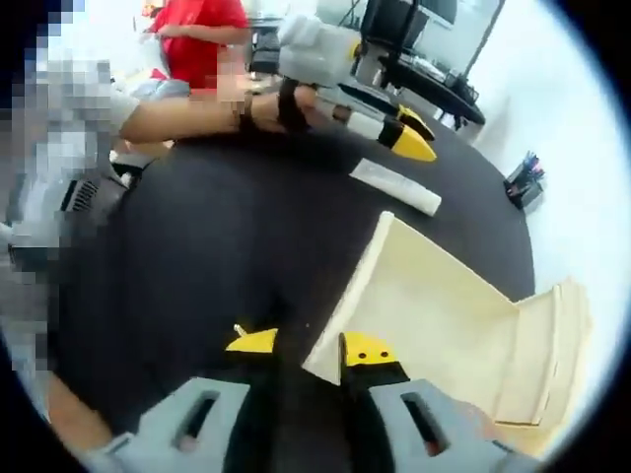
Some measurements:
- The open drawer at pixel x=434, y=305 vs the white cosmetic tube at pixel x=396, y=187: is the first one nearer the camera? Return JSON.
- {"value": true}
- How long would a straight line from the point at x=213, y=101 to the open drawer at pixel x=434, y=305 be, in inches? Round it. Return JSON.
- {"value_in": 14}
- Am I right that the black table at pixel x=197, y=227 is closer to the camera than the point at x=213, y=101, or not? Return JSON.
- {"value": true}
